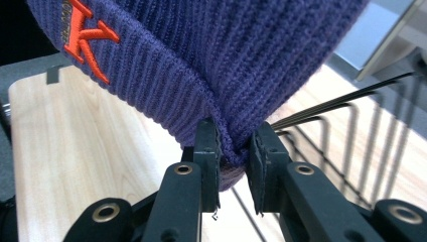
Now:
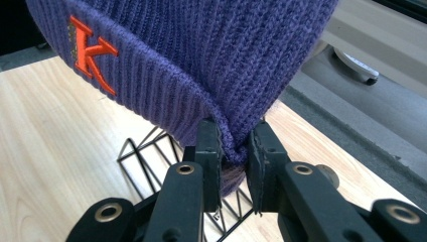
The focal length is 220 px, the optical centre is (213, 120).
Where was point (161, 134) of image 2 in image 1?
hidden
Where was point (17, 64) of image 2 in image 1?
hidden
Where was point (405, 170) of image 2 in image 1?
out of view
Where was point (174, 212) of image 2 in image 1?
on the gripper
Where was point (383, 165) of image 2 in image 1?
out of view
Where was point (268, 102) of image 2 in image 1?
on the gripper
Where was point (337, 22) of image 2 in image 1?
out of view
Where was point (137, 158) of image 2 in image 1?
hidden
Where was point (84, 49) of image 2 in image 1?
moved
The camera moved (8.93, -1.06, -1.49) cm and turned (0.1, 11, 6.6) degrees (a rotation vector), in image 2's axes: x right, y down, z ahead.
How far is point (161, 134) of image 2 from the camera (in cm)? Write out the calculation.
In image 1: hidden, so can't triangulate
Depth ≈ 38.6 cm
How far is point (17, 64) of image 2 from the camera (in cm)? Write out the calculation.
In image 1: hidden, so can't triangulate
Depth ≈ 137.7 cm
